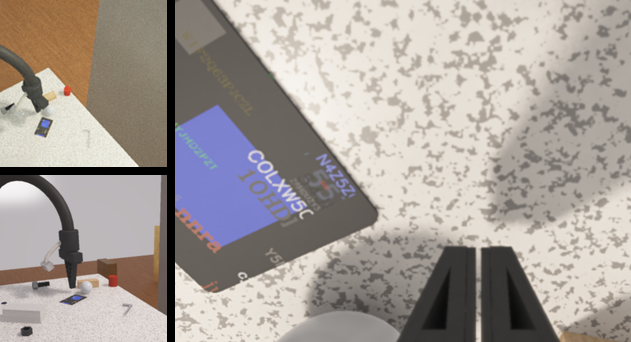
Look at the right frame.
In order to align with the card at column 192, row 115, should the arm translate left or right?
1: left
2: right
1

Estimate the vertical offset, in the gripper's own frame, from the end-effector axis to the card at column 192, row 115.
1: up 3.0 centimeters
2: down 3.0 centimeters
1

